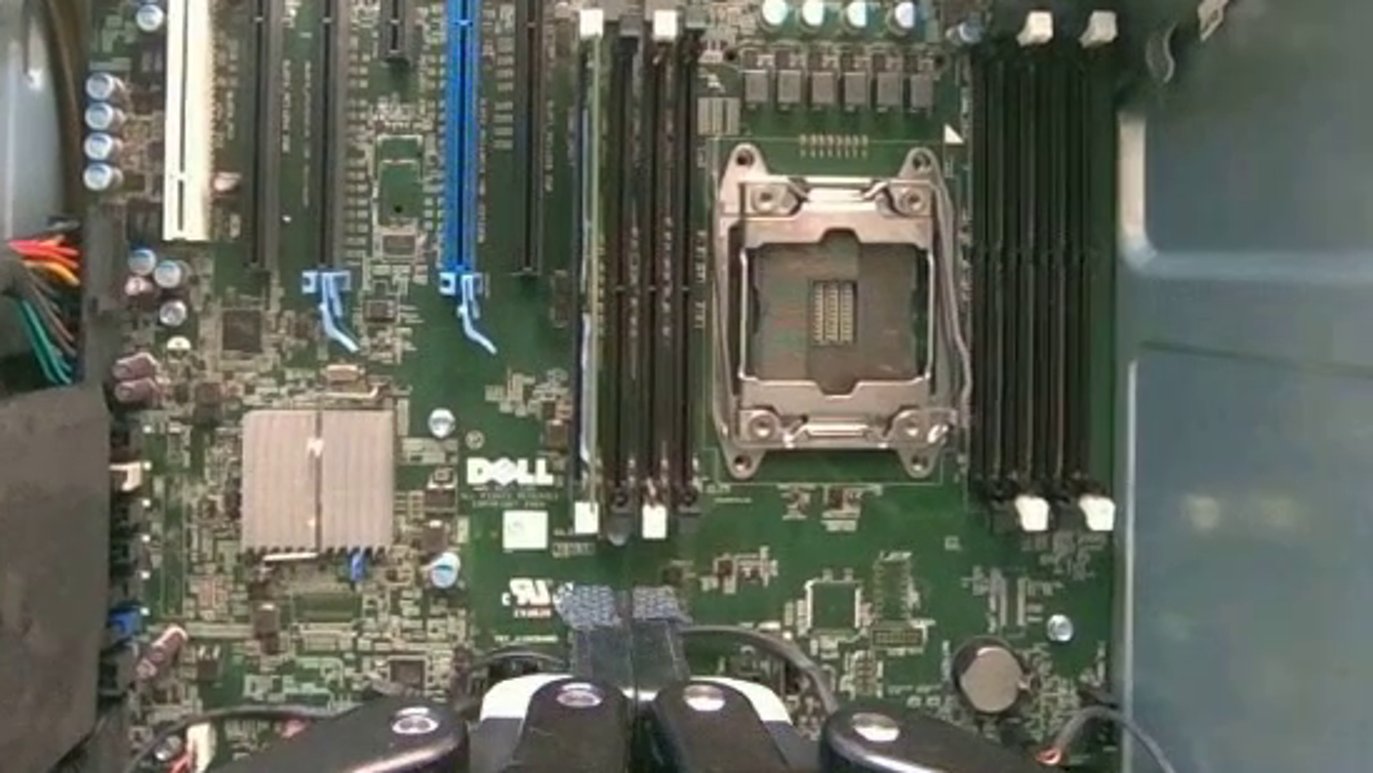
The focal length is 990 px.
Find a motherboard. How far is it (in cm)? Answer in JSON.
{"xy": [563, 196], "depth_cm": 31.0}
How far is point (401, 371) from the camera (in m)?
0.307
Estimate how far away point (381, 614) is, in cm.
30.6
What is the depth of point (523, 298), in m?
0.309
